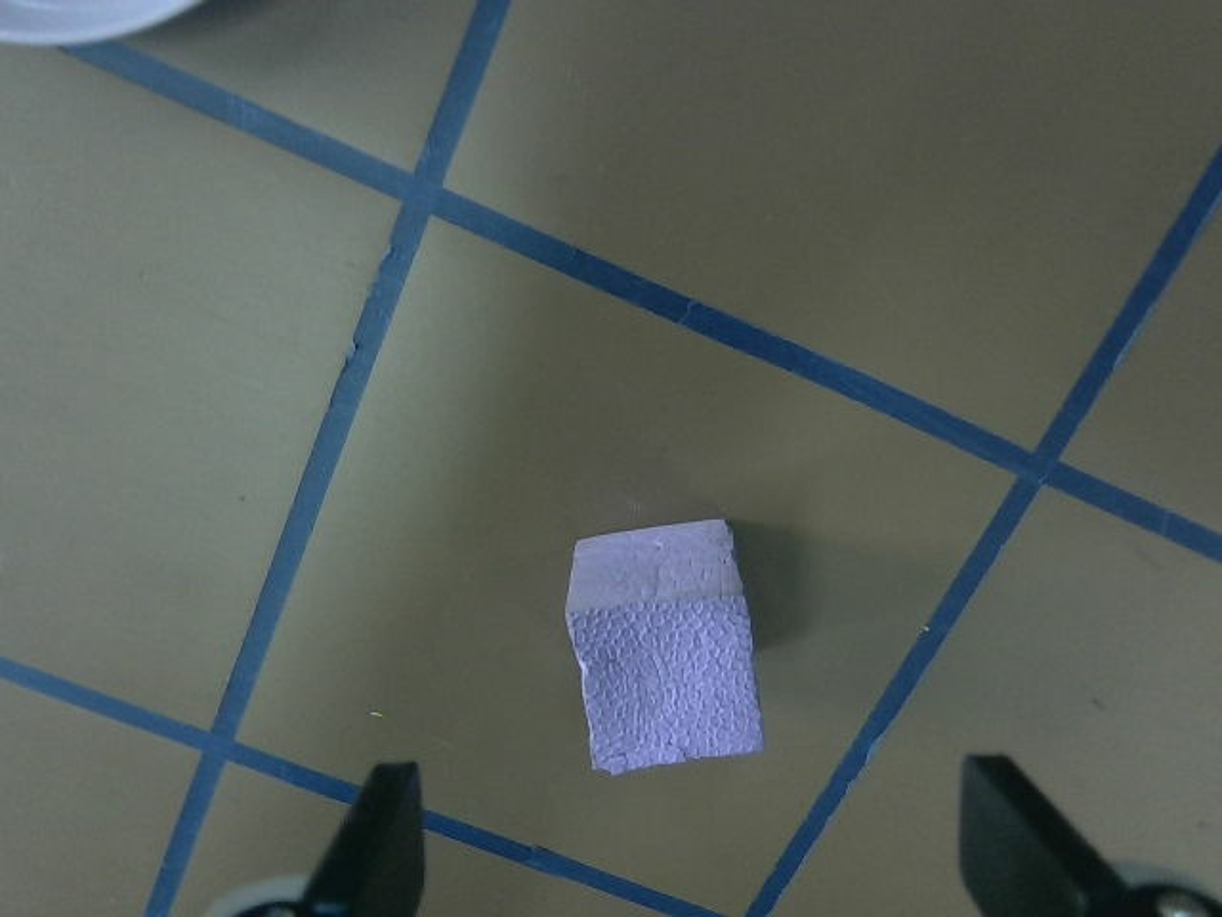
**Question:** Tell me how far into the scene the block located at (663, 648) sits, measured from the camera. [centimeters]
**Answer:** Around 27.2 centimeters.

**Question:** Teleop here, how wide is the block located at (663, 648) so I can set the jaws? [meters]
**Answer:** The block located at (663, 648): about 0.054 meters.

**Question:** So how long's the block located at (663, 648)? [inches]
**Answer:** 3.2 inches end to end.

